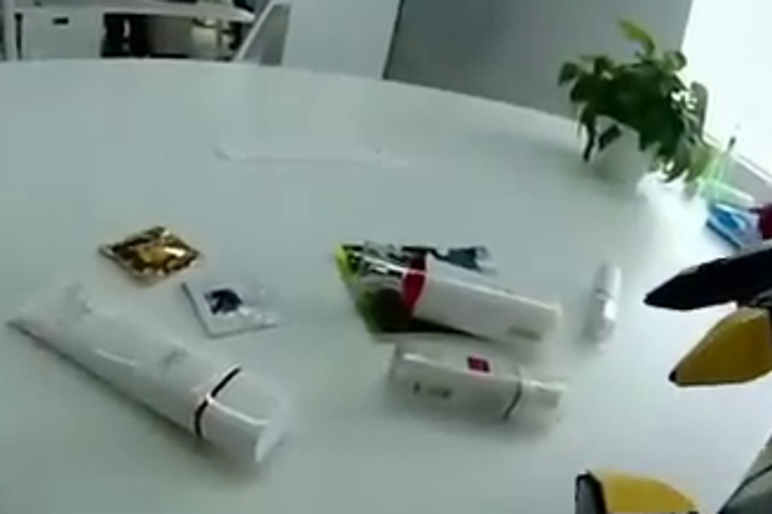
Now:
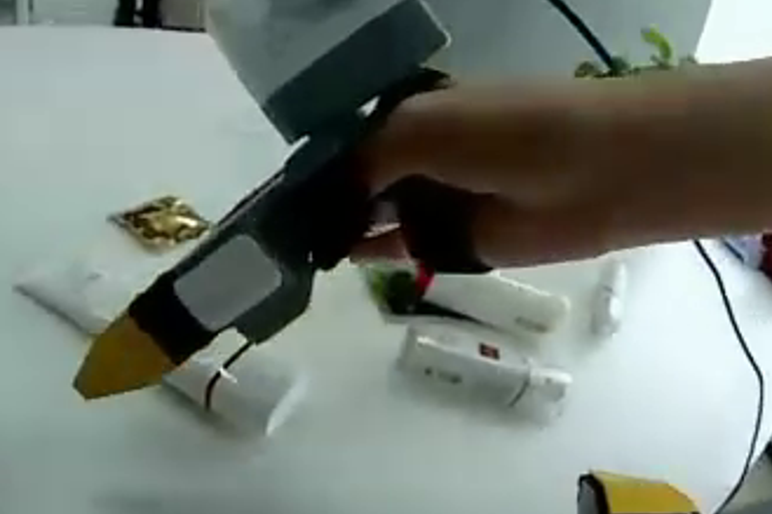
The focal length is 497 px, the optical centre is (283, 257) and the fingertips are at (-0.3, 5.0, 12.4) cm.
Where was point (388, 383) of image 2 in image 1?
[378, 401]
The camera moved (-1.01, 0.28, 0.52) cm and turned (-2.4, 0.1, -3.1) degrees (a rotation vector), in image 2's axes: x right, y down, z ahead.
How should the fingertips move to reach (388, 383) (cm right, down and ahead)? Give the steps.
In image 1: (378, 401)
Lens distortion: small
Corrected for the turn = (378, 401) rotated by (2.4, -0.1, 3.1) degrees = (369, 383)
Disparity in x = 369 - 388 = -19 px
Pixels from centre = 369 - 283 = 86 px
Depth = (focal length · move right - pixels from centre · move ahead) / disparity = (497 · (-1.01) - 86 · 0.52) / (-19) = (-501.97 - 44.72) / (-19) = -546.69 / (-19) = 28.8 cm
Right of the camera ≈ 6.3 cm
Down from the camera ≈ 7.6 cm
Offset = (right, down, depth) - fingertips = (6.3, 7.6, 28.8) - (-0.3, 5.0, 12.4) = (6.6, 2.6, 16.4) cm
Between the fingers? no
